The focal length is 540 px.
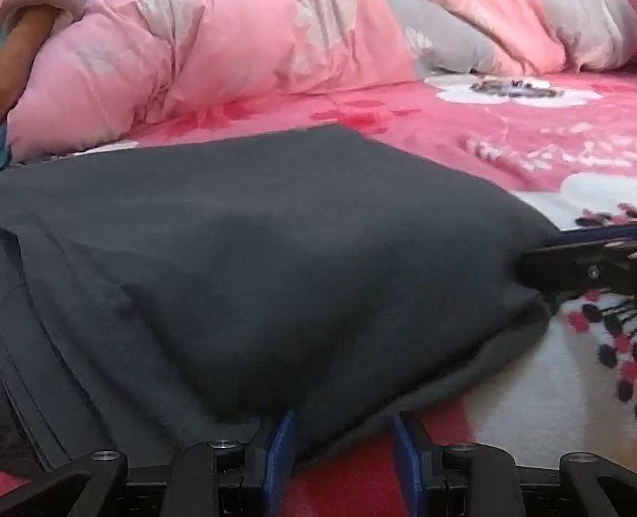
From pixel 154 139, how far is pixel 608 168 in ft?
1.454

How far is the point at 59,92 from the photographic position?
499mm

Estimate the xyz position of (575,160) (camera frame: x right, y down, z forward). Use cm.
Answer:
(19.1, -7.7, 36.8)

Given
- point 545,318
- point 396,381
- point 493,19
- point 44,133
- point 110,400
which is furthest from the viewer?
point 493,19

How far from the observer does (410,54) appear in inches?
26.40

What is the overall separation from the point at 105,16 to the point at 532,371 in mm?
563

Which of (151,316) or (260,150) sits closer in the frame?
(151,316)

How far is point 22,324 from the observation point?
0.148 meters

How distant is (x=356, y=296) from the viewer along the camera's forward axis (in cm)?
16.0

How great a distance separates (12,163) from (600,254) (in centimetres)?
56.5

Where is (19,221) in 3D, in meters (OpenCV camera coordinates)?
(-0.111, -0.015, 0.178)

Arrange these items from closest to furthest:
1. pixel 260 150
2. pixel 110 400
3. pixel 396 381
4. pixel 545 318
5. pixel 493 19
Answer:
pixel 110 400, pixel 396 381, pixel 545 318, pixel 260 150, pixel 493 19

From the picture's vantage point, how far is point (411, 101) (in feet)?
2.040

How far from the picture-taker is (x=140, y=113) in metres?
0.580

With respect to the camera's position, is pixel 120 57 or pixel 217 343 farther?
pixel 120 57

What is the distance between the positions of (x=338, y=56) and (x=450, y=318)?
0.551m

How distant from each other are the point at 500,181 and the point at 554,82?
20.63 inches

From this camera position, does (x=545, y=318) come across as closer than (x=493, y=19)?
Yes

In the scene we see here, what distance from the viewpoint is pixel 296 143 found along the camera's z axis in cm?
30.7

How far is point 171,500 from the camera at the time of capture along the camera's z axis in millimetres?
77

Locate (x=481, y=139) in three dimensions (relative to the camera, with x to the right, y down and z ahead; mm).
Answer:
(135, -101, 430)

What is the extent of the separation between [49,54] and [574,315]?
1.821ft

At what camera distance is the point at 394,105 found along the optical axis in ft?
1.992
